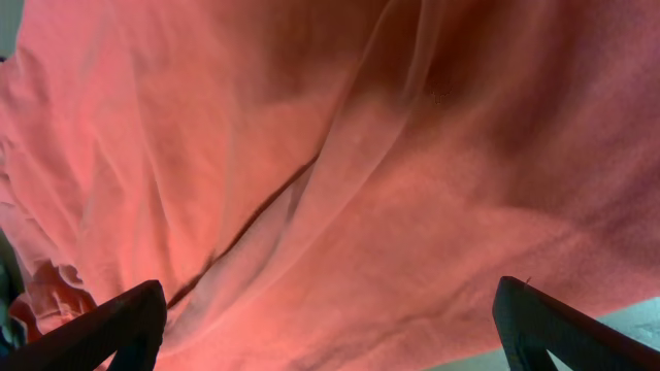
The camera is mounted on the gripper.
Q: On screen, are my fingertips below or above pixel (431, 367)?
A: The fingertips appear above pixel (431, 367) in the photo.
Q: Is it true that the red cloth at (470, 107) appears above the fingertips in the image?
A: Yes.
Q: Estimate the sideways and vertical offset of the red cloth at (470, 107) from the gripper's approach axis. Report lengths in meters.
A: Move 0.050 m to the right and 0.047 m up.
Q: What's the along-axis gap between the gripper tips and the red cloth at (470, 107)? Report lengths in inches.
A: About 1.8 in.
